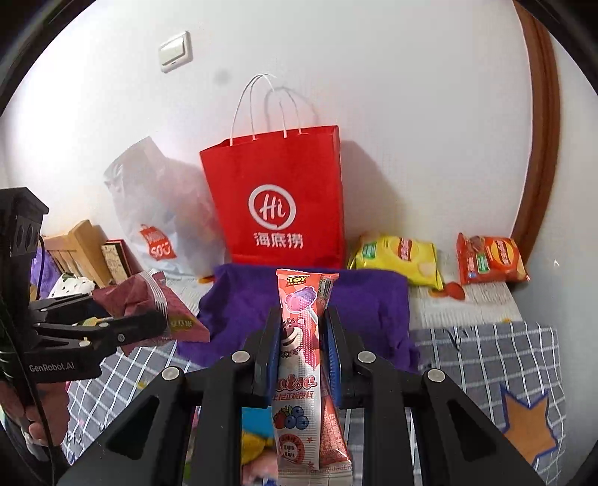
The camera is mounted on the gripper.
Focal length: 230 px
> Given the orange chip bag located at (489, 257) and the long pink lollipop packet located at (299, 358), return the one farther from the camera.
the orange chip bag
> Tell me how far into the scene the grey checked cover located at (486, 344) sits, measured from the camera. Answer in inches.
roughly 10.4 inches
> The yellow chip bag located at (395, 257) and the surface at (481, 369): which one is nearer to the camera?
the surface at (481, 369)
> does the surface at (166, 295) exceed 4 inches in distance from the camera
Answer yes or no.
yes
> Farther one, the surface at (459, 408) or the surface at (343, 368)?
the surface at (343, 368)
> Range to the surface at (370, 300)? Answer in inches.
roughly 14.8 inches
> What's the distance to the surface at (154, 314) from the camera position? Answer in inches.
roughly 5.2 inches
> From this vantage point, how far off is the surface at (301, 59)? Answer in inches.
roughly 11.9 inches
